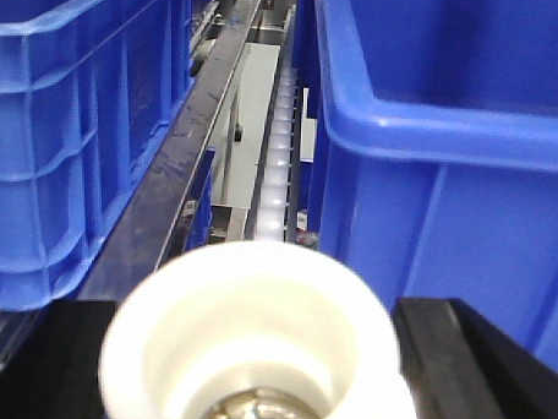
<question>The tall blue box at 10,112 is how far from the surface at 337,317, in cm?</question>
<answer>approx. 24.2 cm</answer>
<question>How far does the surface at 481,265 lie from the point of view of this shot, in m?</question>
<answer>approx. 0.270 m</answer>
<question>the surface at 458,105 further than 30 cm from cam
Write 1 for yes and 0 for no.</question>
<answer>1</answer>
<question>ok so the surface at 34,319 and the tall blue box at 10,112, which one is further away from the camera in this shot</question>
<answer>the surface at 34,319</answer>
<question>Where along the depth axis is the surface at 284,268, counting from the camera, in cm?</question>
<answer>approx. 10.4 cm</answer>
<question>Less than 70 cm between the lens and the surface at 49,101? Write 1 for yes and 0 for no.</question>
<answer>1</answer>
